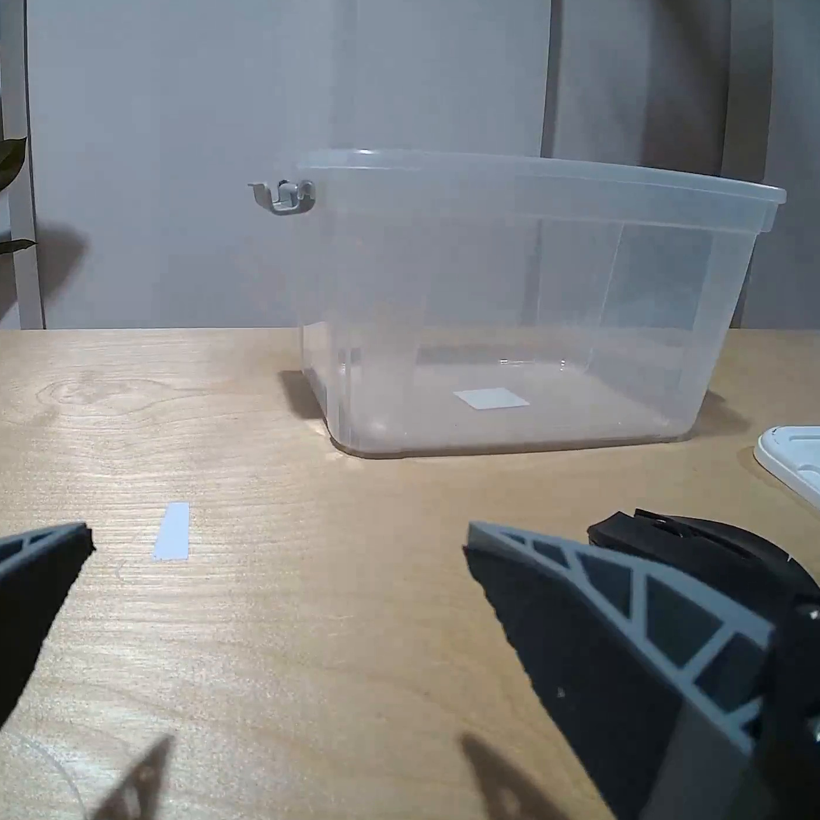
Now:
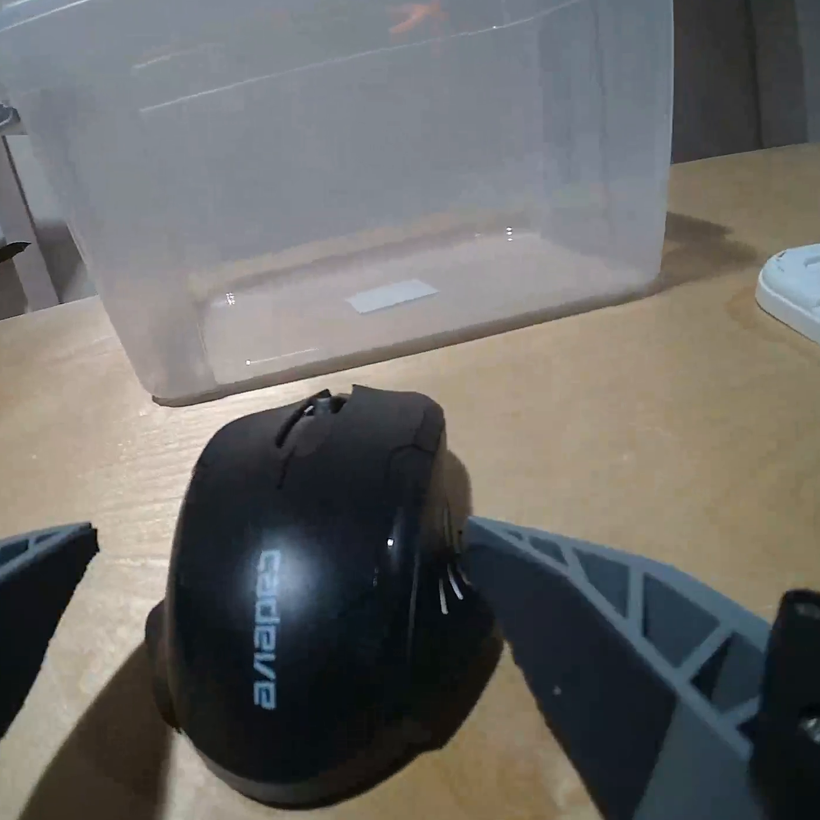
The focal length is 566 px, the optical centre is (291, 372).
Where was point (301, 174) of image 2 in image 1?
[508, 317]
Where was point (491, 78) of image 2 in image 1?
[638, 284]
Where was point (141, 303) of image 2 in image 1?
[366, 377]
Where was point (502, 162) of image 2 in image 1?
[626, 337]
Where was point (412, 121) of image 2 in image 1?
[585, 300]
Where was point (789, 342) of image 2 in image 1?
[777, 489]
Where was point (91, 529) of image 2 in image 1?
on the gripper
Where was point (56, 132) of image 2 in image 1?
[362, 245]
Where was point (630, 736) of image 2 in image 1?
on the gripper
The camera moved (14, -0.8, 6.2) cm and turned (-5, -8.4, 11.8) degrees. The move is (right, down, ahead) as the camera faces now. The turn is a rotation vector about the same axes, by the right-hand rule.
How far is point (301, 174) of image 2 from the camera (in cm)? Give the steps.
In image 1: (508, 317)
Lens distortion: small
Corrected for the turn = (508, 317) rotated by (5, 8.4, -11.8) degrees = (591, 205)
Disparity in x = 591 - 301 = 290 px
Pixels from centre = 591 - 291 = 300 px
Depth = (focal length * move right - pixels from centre * move ahead) / disparity = (566 * 14 - 300 * 6.2) / 290 = (7924 - 1860) / 290 = 6064 / 290 = 20.9 cm
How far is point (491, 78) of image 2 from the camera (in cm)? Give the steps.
In image 1: (638, 284)
Lens distortion: too large to triangulate
Estimated depth: about 19.5 cm
